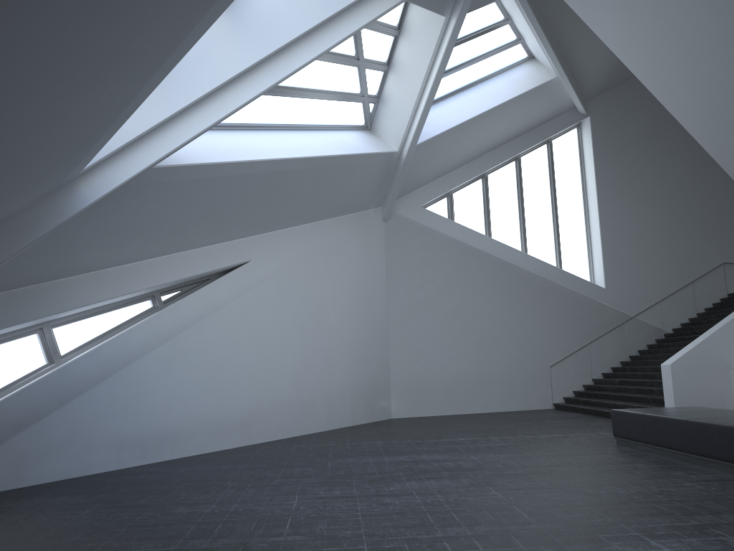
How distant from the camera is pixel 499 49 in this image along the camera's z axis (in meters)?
17.9

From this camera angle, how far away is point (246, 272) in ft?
42.0

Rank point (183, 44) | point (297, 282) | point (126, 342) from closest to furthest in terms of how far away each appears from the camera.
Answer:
1. point (183, 44)
2. point (126, 342)
3. point (297, 282)

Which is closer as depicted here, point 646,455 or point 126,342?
point 646,455

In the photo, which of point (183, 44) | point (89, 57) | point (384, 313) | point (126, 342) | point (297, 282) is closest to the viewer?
point (89, 57)

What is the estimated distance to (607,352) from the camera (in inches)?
798

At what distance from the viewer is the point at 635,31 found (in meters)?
12.4

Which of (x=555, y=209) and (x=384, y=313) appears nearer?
(x=384, y=313)

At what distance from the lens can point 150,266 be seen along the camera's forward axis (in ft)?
35.7

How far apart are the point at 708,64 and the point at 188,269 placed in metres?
10.3

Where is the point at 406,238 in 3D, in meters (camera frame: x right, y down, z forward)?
(1.16, -1.08, 18.56)

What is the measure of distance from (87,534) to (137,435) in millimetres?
4441

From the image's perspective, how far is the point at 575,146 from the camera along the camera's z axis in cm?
2184

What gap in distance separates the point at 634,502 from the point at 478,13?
1348 centimetres

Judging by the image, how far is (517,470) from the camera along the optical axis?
8256mm

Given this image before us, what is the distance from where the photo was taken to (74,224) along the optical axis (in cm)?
894

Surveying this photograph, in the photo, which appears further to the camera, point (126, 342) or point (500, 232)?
point (500, 232)

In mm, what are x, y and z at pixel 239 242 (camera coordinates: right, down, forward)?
(-2588, -663, 12930)

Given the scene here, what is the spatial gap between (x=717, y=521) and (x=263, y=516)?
13.1 feet

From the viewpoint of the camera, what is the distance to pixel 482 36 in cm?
1713

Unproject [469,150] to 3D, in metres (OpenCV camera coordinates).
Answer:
(3.09, -3.76, 19.09)

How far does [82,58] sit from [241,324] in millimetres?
9268

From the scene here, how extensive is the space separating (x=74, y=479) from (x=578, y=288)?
1597 centimetres
